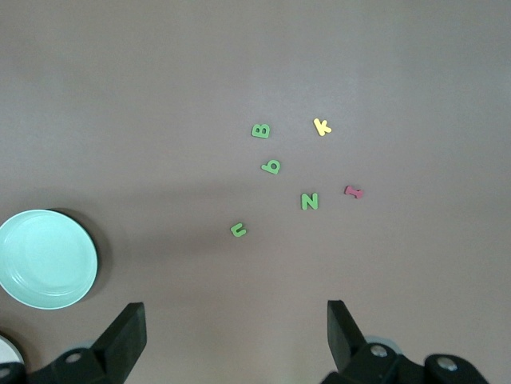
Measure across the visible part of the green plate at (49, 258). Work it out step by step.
Real size ≈ 19.4 cm
Opposite edges: (48, 210), (48, 309)
Apparent size = 309 - 210 = 99 px
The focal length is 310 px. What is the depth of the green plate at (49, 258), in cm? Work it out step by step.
Depth = focal length · real size / apparent size = 310 · 19.4 / 99 = 60.7 cm
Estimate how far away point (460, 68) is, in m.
0.560
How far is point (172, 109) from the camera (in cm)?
56.5
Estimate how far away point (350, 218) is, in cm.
60.1
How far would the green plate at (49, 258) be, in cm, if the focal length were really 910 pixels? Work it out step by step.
Depth = focal length · real size / apparent size = 910 · 19.4 / 99 = 178.3 cm
